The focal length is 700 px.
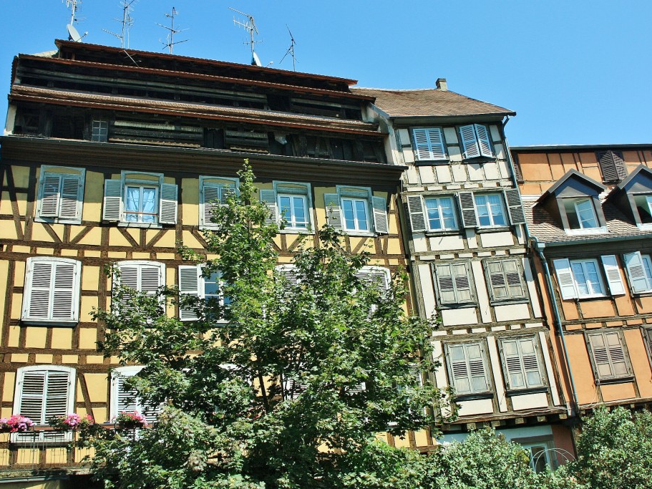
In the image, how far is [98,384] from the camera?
16.8m

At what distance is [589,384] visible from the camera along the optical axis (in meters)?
20.2

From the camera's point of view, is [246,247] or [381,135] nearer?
[246,247]

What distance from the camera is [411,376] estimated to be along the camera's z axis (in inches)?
522

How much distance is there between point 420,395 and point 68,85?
1451 centimetres

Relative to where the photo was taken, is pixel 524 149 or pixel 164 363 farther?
pixel 524 149

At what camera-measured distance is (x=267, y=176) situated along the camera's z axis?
67.7 feet

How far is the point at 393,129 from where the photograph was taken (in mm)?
22662

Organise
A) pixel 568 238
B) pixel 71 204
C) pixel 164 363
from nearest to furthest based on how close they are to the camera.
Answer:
pixel 164 363 → pixel 71 204 → pixel 568 238

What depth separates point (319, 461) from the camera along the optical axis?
12.6 meters

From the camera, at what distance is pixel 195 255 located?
14.1 m

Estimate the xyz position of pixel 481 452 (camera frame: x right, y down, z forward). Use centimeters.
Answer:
(318, 426, 1438)

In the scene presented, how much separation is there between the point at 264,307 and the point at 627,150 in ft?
58.5

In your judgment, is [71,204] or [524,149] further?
[524,149]

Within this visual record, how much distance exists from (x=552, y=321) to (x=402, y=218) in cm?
538

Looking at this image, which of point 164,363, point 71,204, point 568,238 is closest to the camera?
point 164,363

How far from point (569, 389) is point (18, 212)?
15.7m

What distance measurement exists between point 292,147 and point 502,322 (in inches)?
326

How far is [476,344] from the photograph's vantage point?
20011 millimetres

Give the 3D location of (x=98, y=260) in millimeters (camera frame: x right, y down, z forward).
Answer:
(-5863, 424, 18079)

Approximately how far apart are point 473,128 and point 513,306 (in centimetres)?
622

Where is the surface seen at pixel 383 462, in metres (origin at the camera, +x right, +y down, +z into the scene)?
(1.02, 3.86, 12.46)

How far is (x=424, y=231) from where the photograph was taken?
21.2 meters
